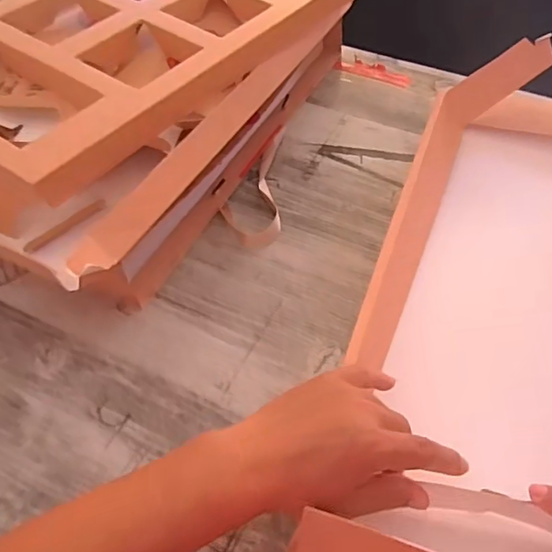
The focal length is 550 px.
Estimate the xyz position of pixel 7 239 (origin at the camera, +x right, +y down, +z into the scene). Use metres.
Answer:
(-0.230, -0.034, 0.510)

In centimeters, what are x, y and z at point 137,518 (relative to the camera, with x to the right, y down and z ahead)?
(-7.4, 13.3, 33.1)

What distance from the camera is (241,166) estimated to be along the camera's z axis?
0.663m

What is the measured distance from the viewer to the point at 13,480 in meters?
0.482

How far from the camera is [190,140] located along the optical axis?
0.527 metres

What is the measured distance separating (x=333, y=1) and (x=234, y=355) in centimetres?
43.5

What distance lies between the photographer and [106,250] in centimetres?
46.0

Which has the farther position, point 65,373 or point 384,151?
point 384,151

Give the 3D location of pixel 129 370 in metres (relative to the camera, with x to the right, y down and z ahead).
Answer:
(-0.129, 0.083, 0.527)

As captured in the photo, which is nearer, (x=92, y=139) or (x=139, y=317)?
(x=92, y=139)

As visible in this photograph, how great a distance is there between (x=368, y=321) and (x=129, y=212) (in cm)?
22.3

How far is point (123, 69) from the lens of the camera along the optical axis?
59.6cm

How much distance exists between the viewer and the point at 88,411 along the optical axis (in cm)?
50.8

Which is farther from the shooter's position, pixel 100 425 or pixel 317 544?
pixel 100 425

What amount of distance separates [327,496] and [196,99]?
0.376 m

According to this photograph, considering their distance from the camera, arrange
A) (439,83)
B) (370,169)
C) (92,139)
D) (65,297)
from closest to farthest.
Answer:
1. (92,139)
2. (65,297)
3. (370,169)
4. (439,83)

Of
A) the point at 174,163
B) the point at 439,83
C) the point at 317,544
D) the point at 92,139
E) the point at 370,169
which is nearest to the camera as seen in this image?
the point at 317,544

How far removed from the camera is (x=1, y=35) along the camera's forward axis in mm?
547

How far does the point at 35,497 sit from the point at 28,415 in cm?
7.0

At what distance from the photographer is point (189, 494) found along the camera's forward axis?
0.342 metres

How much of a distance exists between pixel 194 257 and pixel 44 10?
0.316 m

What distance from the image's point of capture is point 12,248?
50.4cm

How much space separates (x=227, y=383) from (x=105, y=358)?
0.118 metres
